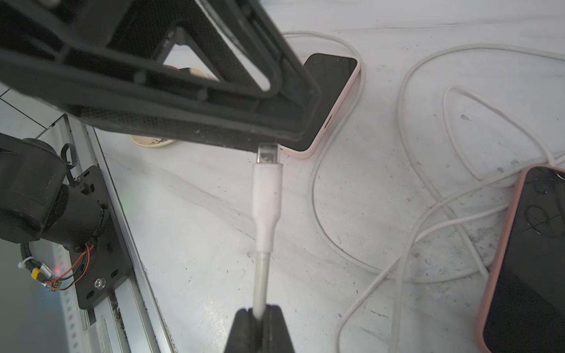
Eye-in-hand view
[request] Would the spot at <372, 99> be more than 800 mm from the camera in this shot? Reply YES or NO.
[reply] NO
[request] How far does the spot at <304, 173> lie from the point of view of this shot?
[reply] Around 301 mm.
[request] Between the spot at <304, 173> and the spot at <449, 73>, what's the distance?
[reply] Around 196 mm, point to point.
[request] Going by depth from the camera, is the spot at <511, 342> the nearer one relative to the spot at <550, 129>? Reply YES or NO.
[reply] YES
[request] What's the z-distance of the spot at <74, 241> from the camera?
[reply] Roughly 299 mm.
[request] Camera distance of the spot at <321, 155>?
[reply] 303 mm from the camera.
